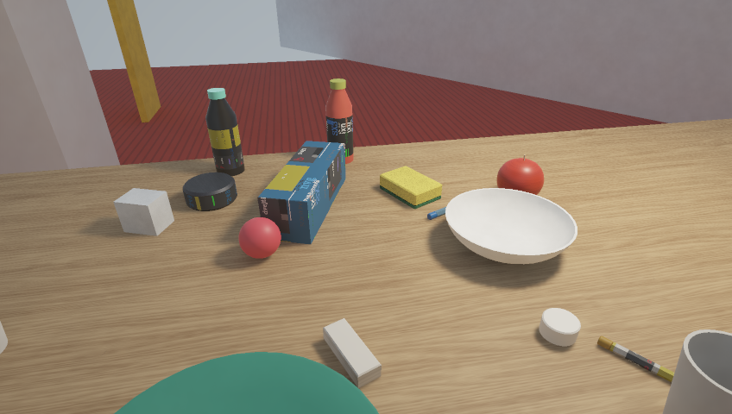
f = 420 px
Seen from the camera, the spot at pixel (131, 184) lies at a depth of 79.3 centimeters.
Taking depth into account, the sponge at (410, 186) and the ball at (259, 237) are 27.5 centimeters apart.
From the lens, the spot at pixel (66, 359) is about 44.4 centimeters away.
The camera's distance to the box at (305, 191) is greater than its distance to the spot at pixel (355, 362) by 19.5 centimeters.
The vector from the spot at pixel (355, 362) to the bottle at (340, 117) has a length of 51.4 centimeters.
